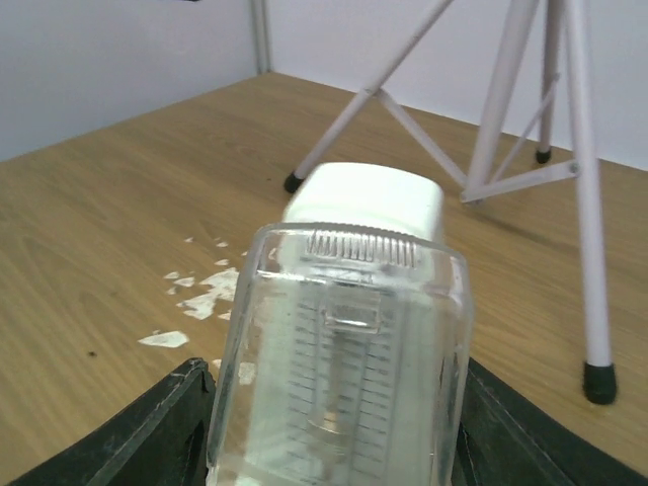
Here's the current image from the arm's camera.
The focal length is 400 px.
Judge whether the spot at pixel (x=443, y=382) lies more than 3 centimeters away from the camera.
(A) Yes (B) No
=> A
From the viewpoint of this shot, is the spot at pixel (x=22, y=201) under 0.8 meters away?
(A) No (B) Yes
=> B
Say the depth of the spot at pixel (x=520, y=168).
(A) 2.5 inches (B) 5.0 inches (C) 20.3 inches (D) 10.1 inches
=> C
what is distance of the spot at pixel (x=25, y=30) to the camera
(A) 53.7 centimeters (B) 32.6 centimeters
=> A
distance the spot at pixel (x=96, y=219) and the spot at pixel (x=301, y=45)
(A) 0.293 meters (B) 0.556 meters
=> B
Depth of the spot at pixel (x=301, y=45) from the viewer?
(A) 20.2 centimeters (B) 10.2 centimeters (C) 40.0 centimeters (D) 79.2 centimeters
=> D
